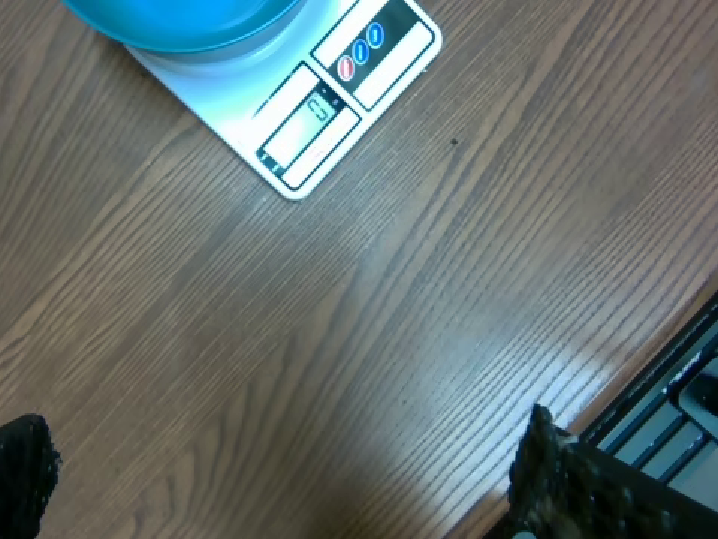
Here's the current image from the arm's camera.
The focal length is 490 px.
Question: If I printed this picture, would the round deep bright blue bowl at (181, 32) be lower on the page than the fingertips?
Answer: no

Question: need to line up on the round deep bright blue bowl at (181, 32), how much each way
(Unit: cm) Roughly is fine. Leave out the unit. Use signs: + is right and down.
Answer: [-6, -7]

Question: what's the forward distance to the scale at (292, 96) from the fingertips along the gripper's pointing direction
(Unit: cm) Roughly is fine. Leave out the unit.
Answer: 27

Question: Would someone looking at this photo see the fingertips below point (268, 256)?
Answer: yes

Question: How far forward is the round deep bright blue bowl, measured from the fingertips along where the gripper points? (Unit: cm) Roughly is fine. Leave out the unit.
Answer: 22

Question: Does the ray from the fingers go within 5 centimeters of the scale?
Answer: yes

